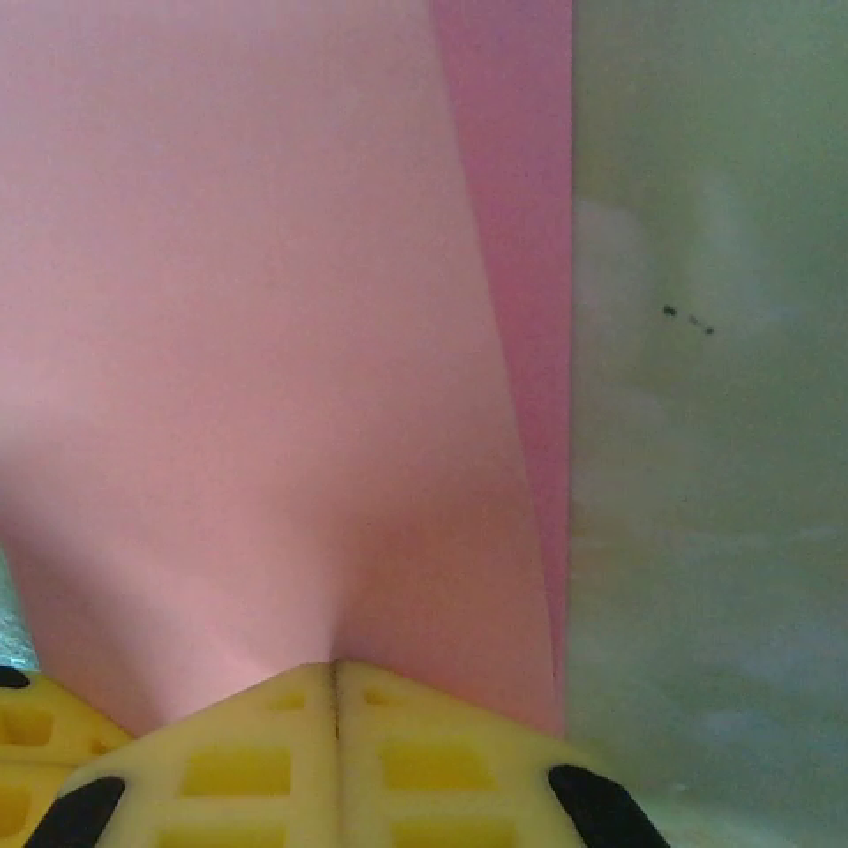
### Where does the pink paper seen at (154,242) sit, left or right, with respect to the gripper?
left

### How far is the pink paper seen at (154,242) displaced vertically from the end effector's aim, in the end effector frame?
5.7 centimeters up

### Tell me how much farther the gripper must advance to line up with the pink paper seen at (154,242).
approx. 1.7 centimeters

